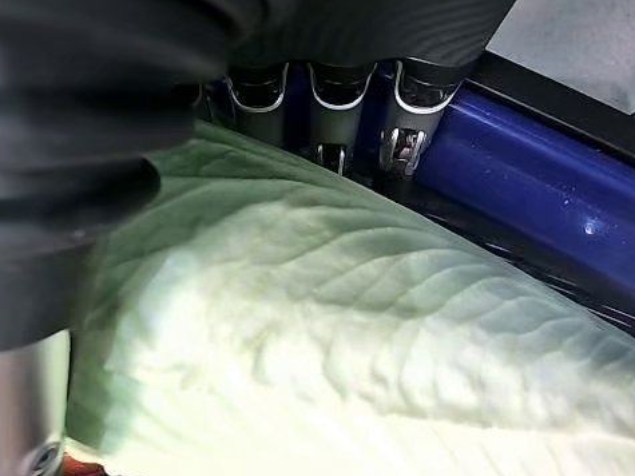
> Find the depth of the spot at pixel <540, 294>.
In this image, the depth of the spot at pixel <540, 294> is roughly 9.5 cm.
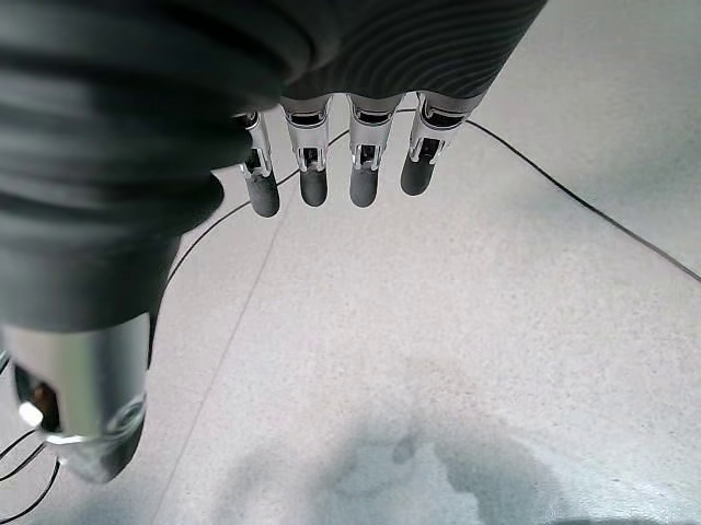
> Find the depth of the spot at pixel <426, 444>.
In this image, the depth of the spot at pixel <426, 444> is roughly 50.4 cm.
